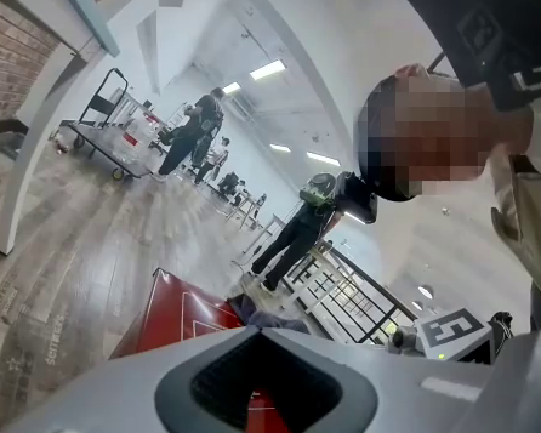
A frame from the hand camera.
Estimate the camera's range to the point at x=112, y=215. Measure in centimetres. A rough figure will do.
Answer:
99
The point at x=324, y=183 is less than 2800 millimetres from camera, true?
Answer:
Yes.
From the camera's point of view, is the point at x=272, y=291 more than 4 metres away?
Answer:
No.
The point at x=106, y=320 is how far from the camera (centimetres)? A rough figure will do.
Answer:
46
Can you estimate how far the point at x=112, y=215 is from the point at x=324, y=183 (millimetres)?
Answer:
1915
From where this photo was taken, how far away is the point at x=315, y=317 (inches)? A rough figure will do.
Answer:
95
